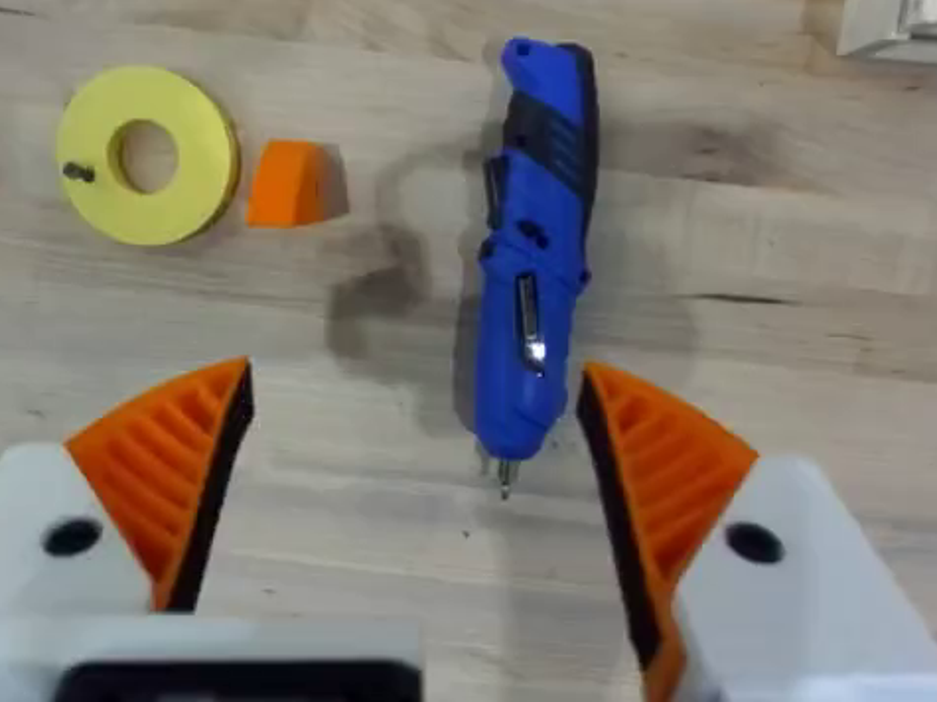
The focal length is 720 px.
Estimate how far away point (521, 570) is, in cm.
41.8
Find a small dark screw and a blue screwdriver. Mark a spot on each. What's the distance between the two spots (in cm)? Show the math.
Small dark screw: at (77, 170), depth ≈ 36.2 cm
Blue screwdriver: at (533, 269), depth ≈ 34.6 cm
Offset in the image plane ≈ 23.1 cm
Depth offset = 36.2 - 34.6 = 1.6 cm
Distance = √(offset in the image plane² + depth offset²) = √(23.1² + 1.6²) = 23.2 cm
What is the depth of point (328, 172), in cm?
38.0
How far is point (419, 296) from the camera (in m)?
0.391
